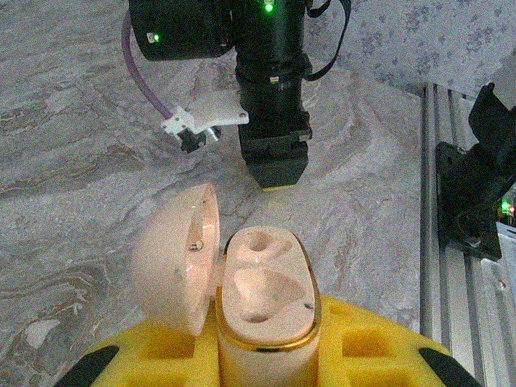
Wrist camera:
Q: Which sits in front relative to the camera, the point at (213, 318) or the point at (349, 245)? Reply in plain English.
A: the point at (213, 318)
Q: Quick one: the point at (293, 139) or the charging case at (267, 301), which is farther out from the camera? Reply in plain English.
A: The point at (293, 139) is further away.
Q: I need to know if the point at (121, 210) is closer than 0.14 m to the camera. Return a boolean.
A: false
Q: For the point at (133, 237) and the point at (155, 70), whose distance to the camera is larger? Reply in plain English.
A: The point at (155, 70), by depth.
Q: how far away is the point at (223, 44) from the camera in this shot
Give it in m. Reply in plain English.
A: 0.249 m, roughly.
